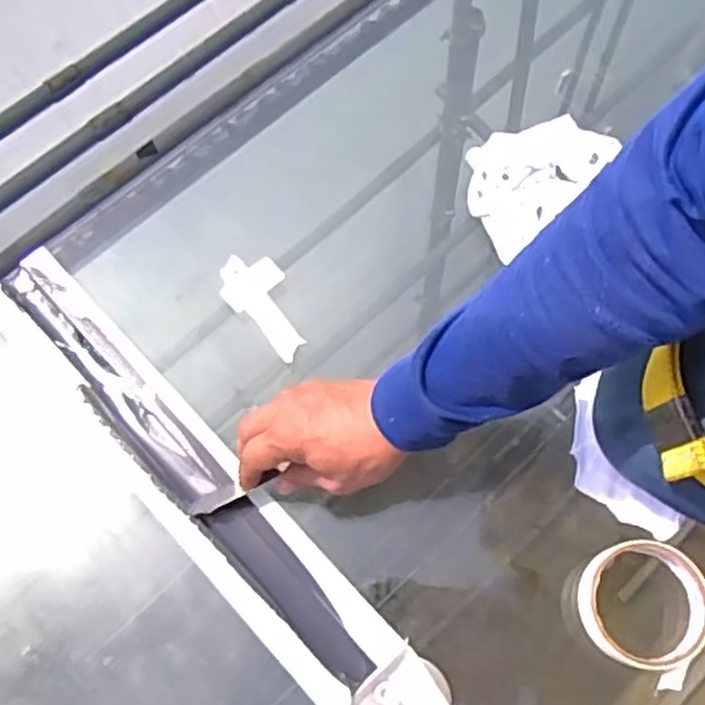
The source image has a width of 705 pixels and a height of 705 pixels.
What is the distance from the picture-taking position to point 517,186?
0.651 meters

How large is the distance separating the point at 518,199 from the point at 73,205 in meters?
1.468

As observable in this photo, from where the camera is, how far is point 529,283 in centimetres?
40.3

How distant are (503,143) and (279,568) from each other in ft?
1.333

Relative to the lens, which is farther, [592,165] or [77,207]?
[77,207]

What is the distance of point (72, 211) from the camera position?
1842 millimetres

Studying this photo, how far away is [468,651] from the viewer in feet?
3.907

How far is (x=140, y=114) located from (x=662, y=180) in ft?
6.199

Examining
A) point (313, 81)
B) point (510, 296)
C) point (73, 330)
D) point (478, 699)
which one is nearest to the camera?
point (510, 296)

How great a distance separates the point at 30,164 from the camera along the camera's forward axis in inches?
76.49

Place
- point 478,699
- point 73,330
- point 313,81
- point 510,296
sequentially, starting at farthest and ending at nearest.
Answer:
1. point 478,699
2. point 313,81
3. point 73,330
4. point 510,296

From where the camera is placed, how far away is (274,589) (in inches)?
21.57

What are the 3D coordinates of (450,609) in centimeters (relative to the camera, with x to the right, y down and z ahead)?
(16.4, 43.1, 124.6)

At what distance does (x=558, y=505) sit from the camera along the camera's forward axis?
1.028 meters

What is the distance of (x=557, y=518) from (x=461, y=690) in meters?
0.344

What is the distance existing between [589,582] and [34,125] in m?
1.860

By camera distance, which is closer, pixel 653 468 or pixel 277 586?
pixel 653 468

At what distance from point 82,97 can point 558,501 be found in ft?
5.306

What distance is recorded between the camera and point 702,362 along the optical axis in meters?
0.450

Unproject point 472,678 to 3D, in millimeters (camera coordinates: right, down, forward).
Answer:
(188, 512, 1162)

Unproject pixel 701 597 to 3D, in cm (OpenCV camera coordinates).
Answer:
(24.7, 17.3, 52.2)

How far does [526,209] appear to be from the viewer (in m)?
0.643

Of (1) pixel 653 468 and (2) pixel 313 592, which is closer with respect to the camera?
(1) pixel 653 468
